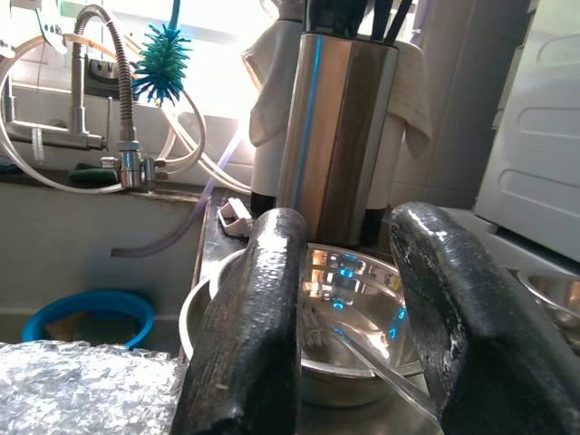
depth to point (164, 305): 62 centimetres.
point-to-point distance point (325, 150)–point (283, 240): 33 centimetres.
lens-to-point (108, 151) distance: 56 centimetres.
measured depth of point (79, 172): 52 centimetres.
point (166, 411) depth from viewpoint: 17 centimetres.
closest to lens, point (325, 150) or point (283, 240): Point (283, 240).
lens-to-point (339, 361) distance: 22 centimetres.
